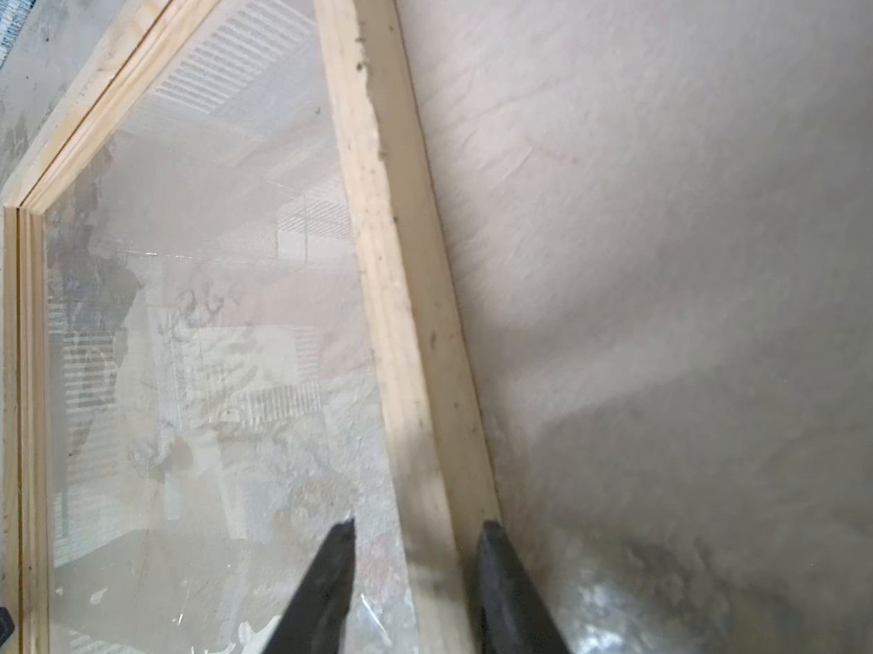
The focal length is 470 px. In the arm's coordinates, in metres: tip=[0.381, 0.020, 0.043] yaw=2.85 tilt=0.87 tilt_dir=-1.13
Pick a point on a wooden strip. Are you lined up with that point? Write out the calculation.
Wooden strip: pixel (429, 397)
Where the gripper would land if lowered vertically: (422, 549)
Offset right in the image ≈ 0.002 m
Offset up in the image ≈ 0.029 m
Image right, in the arm's axes = (cos(yaw), sin(yaw)) = (cos(2.85), sin(2.85)) = (-0.958, 0.287)
Image up, in the arm's axes = (-sin(yaw), cos(yaw)) = (-0.287, -0.958)
Move = offset right · image right + offset up · image up = 0.002 · (-0.958, 0.287) + 0.029 · (-0.287, -0.958) = (-0.010, -0.027) m
New position = tip + move = (0.381, 0.020) + (-0.010, -0.027) = (0.371, -0.007) m
Distance to move = √((-0.010)² + (-0.027)²) = 0.029 m
Lined up (within 0.02 m)? 0.029 ≥ 0.02, so no
